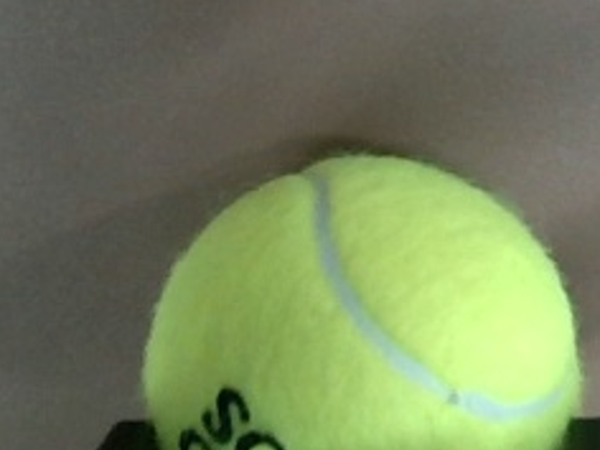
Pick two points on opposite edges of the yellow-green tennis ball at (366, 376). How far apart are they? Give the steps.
Actual size: about 6.1 cm
Edge pixels: (160, 440), (571, 314)
Size in the image = sqrt((571 - 160)^2 + (440 - 314)^2) = 430 px
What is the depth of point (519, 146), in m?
0.180
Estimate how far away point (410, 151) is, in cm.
17.8
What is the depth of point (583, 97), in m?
0.178
